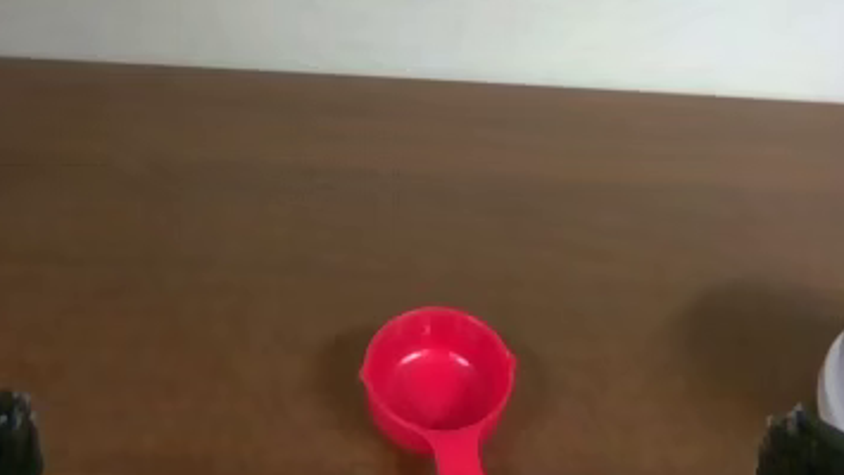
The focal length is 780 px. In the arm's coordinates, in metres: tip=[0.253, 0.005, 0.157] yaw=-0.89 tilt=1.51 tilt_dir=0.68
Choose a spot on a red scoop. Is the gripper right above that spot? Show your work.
Red scoop: at (441, 364)
Spot straight below the gripper: below the picture
Offset right in the picture ≈ 0.018 m
Offset up in the picture ≈ 0.177 m
Picture right, in the arm's axes = (cos(yaw), sin(yaw)) = (cos(-0.89), sin(-0.89)) = (0.629, -0.777)
Picture up, in the arm's axes = (-sin(yaw), cos(yaw)) = (0.777, 0.629)
Move = offset right × picture right + offset up × picture up = 0.018 × (0.629, -0.777) + 0.177 × (0.777, 0.629) = (0.149, 0.097) m
Target = tip + move = (0.253, 0.005) + (0.149, 0.097) = (0.402, 0.102) m
Distance to move = √(0.149² + 0.097²) = 0.178 m
Lined up (within 0.02 m)? 0.178 ≥ 0.02, so no
